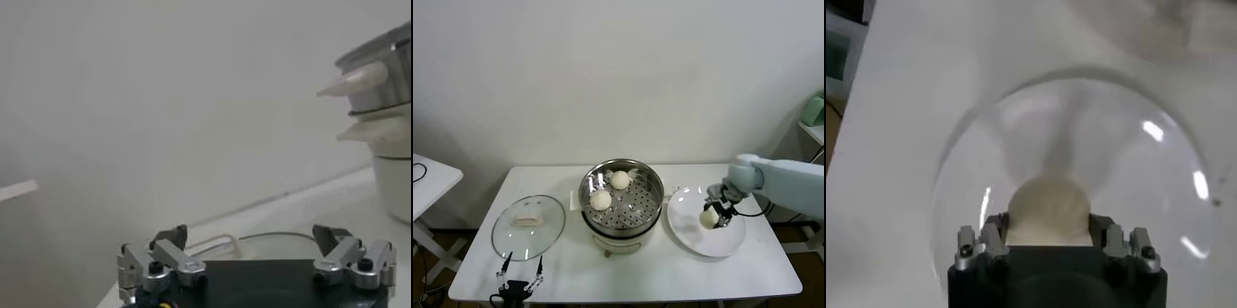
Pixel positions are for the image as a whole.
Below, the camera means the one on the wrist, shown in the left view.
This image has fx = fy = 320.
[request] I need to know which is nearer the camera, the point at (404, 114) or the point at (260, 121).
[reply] the point at (404, 114)
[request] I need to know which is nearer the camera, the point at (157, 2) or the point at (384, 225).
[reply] the point at (384, 225)
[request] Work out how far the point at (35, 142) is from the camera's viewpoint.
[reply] 0.768 m
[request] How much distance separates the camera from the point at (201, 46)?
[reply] 0.702 m
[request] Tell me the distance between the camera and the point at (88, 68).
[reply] 0.735 m
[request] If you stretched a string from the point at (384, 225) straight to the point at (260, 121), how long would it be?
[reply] 0.375 m
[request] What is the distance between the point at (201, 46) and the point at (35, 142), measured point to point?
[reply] 0.444 m
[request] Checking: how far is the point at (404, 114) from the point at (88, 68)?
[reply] 0.654 m
